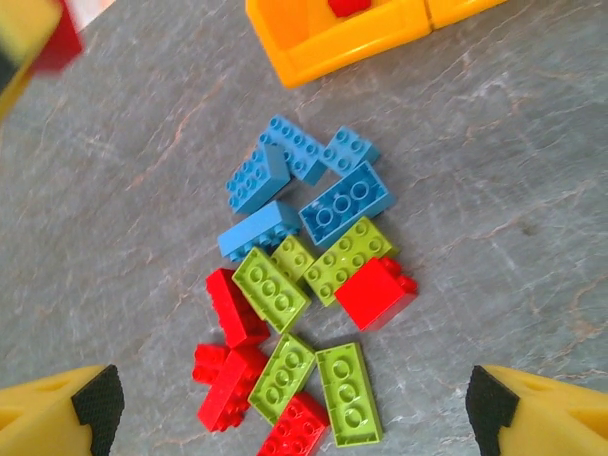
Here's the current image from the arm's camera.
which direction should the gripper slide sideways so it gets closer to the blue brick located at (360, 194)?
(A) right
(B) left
A
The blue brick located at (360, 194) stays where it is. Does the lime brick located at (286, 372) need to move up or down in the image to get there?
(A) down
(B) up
B
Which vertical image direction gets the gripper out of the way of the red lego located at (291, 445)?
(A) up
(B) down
A
